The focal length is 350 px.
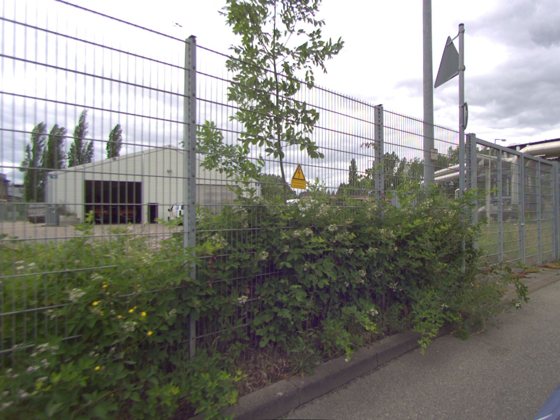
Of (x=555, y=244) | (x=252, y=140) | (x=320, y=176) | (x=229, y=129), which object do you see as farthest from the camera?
(x=555, y=244)

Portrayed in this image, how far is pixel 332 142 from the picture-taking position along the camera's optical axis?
355 centimetres

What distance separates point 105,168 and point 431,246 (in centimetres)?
352

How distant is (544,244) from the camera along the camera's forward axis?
27.0ft

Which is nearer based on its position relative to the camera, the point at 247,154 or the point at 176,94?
the point at 176,94

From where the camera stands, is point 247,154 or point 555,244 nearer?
point 247,154

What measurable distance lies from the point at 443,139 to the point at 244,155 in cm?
333

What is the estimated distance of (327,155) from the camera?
3.67 m

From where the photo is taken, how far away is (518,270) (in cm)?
708

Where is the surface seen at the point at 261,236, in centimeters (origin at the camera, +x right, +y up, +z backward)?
(-16, -23, -319)

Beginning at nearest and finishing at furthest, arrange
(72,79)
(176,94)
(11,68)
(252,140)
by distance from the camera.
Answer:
(11,68)
(72,79)
(176,94)
(252,140)

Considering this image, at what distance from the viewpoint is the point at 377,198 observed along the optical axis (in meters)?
4.18

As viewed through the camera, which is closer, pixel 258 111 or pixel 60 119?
pixel 60 119

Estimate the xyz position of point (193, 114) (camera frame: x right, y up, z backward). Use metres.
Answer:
(-0.66, 0.70, -2.68)

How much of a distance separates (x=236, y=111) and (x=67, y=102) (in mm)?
1194

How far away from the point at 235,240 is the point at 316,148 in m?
1.34

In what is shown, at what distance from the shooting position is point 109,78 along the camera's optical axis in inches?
91.9

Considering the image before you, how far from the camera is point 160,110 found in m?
2.51

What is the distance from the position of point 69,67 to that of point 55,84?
152 millimetres

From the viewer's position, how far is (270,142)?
3600 mm

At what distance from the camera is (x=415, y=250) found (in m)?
4.61

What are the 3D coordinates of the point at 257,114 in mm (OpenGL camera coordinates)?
(-211, 880, -3325)

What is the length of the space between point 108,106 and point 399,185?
11.8 feet
